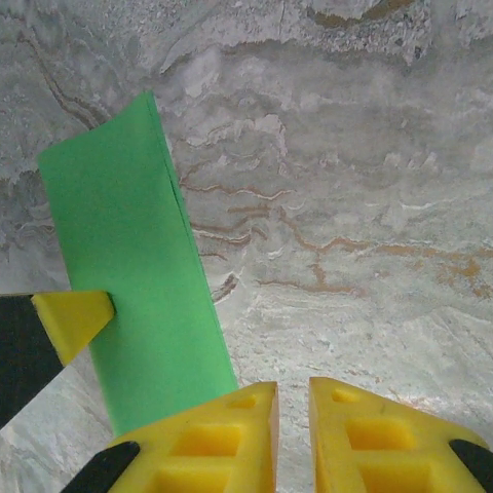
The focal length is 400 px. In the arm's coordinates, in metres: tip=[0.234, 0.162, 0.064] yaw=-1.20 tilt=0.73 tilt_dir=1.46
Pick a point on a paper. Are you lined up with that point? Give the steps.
Paper: pixel (129, 267)
Going straight down, the gripper lands at: (388, 336)
Error right in the picture ≈ -0.146 m
Error up in the picture ≈ 0.010 m
Picture right, in the arm's axes = (cos(yaw), sin(yaw)) = (cos(-1.20), sin(-1.20)) = (0.362, -0.932)
Picture up, in the arm's axes = (-sin(yaw), cos(yaw)) = (0.932, 0.362)
Move = error right × picture right + error up × picture up = -0.146 × (0.362, -0.932) + 0.010 × (0.932, 0.362) = (-0.044, 0.140) m
Target = tip + move = (0.234, 0.162) + (-0.044, 0.140) = (0.190, 0.302) m
Distance to move = √((-0.044)² + 0.140²) = 0.147 m
Lined up (within 0.02 m)? 0.147 ≥ 0.02, so no
